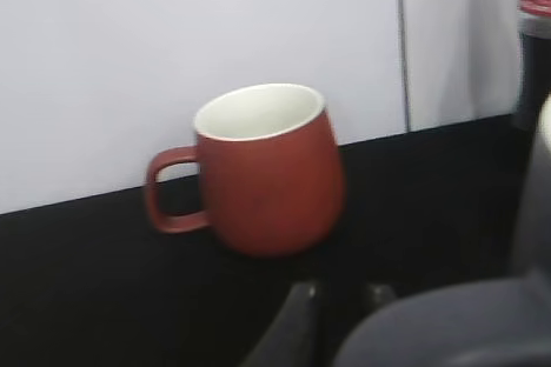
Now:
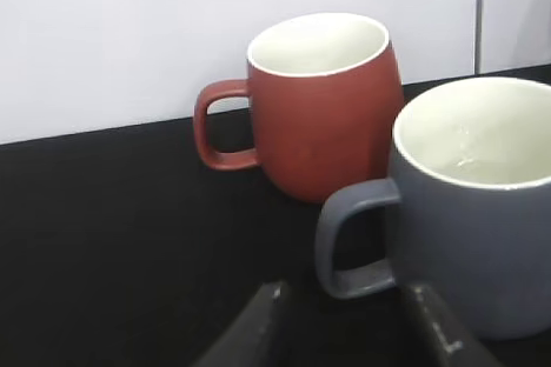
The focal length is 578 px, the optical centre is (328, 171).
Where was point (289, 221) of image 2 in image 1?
[239, 276]
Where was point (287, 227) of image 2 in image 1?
[238, 282]
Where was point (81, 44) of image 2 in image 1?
[33, 122]
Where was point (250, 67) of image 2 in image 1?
[197, 135]
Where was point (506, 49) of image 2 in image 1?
[433, 109]
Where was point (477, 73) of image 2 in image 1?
[408, 131]
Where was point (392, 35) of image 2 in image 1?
[328, 101]
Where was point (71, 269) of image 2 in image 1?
[26, 339]
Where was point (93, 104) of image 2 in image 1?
[44, 178]
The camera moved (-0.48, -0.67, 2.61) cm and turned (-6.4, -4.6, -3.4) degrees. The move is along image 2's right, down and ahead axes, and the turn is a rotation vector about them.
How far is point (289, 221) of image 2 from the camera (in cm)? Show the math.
Match in image 1: (239, 276)
Lens distortion: small
With the camera's turn undone = (239, 276) rotated by (6.4, 4.6, 3.4) degrees = (283, 206)
Disparity in y = 206 - 221 = -15 px
Pixels from centre = 206 - 171 = 35 px
Depth = (focal length * move down - pixels from centre * move ahead) / disparity = (578 * (-0.67) - 35 * 2.61) / (-15) = (-387.26 - 91.35) / (-15) = -478.61 / (-15) = 31.9 cm
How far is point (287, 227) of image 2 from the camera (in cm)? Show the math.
Match in image 1: (238, 282)
Lens distortion: small
With the camera's turn undone = (238, 282) rotated by (6.4, 4.6, 3.4) degrees = (282, 211)
Disparity in y = 211 - 227 = -16 px
Pixels from centre = 211 - 171 = 40 px
Depth = (focal length * move down - pixels from centre * move ahead) / disparity = (578 * (-0.67) - 40 * 2.61) / (-16) = (-387.26 - 104.4) / (-16) = -491.66 / (-16) = 30.7 cm
